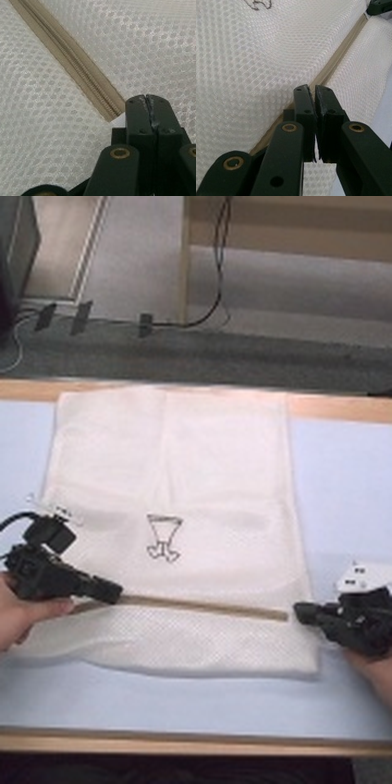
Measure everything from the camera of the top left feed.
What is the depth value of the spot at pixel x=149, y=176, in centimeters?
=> 7.2 cm
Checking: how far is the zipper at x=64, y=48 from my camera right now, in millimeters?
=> 125 mm
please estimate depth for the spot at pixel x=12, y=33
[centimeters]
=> 13.3 cm
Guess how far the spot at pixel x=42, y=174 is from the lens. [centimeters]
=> 8.8 cm
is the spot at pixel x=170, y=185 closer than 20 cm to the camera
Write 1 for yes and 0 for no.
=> 1
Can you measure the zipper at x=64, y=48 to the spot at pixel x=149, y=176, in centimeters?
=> 8.0 cm
